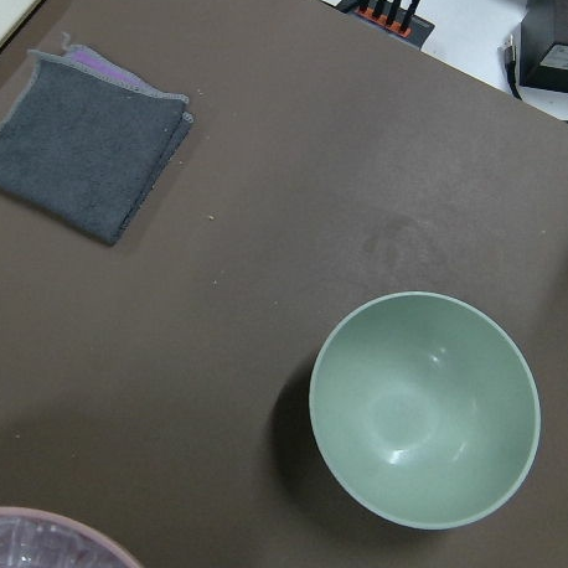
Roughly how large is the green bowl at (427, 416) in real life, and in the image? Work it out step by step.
True span ~ 13.4 cm
Opposite edges: (357, 309), (492, 511)
Span in the image = sqrt((492 - 357)**2 + (511 - 309)**2) = 243 px
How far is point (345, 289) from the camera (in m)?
0.410
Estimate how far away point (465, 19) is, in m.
0.589
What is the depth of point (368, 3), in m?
0.560
